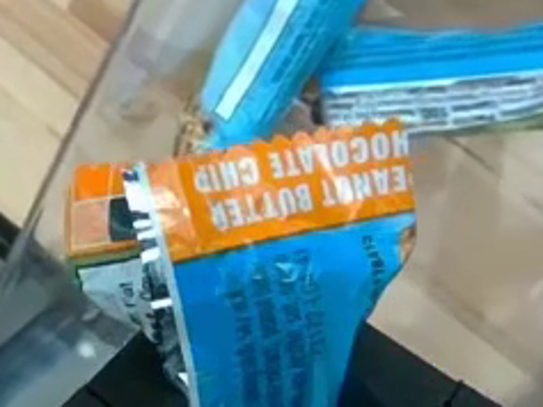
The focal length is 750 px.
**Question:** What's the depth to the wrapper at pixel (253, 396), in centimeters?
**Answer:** Roughly 8.1 centimeters from the viewpoint.

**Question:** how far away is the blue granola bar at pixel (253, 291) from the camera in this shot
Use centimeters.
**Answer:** It's about 8.0 centimeters away.

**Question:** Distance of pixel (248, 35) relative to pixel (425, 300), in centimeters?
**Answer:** Around 11.3 centimeters.

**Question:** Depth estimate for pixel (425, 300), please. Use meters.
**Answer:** 0.264 meters.

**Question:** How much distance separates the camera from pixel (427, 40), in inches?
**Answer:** Its depth is about 8.1 inches.

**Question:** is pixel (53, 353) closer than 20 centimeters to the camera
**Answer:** no

